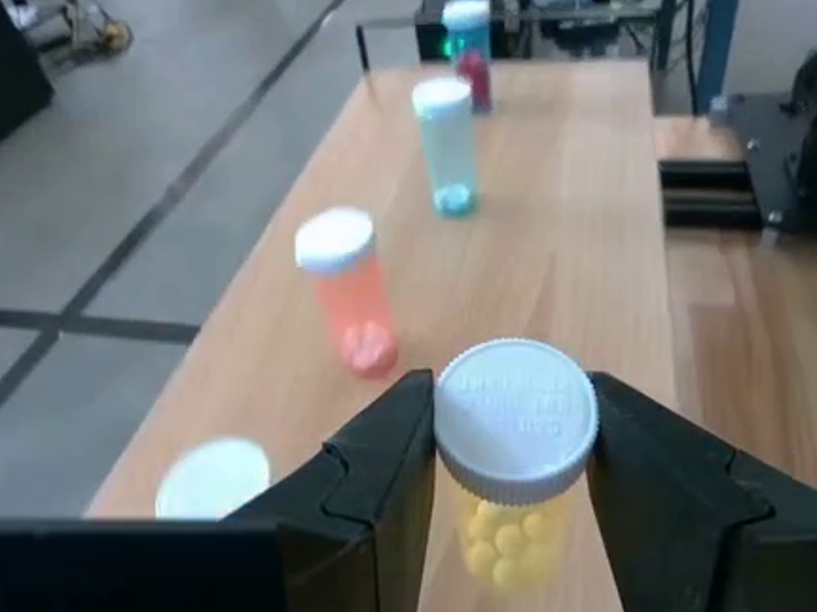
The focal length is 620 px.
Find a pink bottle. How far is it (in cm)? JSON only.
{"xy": [334, 239], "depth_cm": 20.4}
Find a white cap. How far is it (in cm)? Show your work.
Location: (516, 400)
Endpoints: (516, 340), (516, 504)
Apparent size = 504 - 340 = 164 px
Real size ≈ 2.6 cm
Distance = focal length × real size / apparent size = 620 × 2.6 / 164 = 9.8 cm
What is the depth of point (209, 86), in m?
2.799
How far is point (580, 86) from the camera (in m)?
0.381
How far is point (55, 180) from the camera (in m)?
2.335
